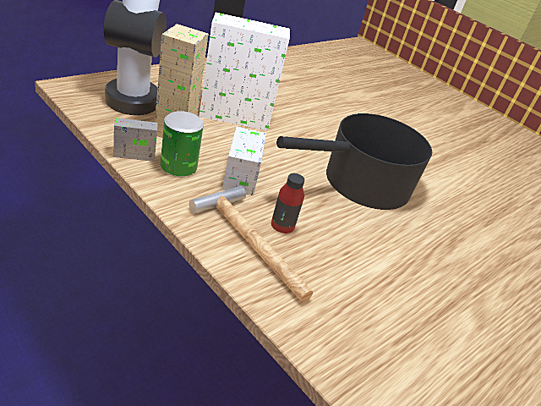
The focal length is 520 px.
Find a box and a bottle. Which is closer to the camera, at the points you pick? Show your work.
Box: at (180, 72), depth ~ 101.3 cm
Bottle: at (288, 204), depth ~ 90.8 cm
Depths: 90.8 < 101.3
Closer: bottle
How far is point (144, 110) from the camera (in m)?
1.160
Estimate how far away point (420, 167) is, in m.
1.027
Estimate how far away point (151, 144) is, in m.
1.014
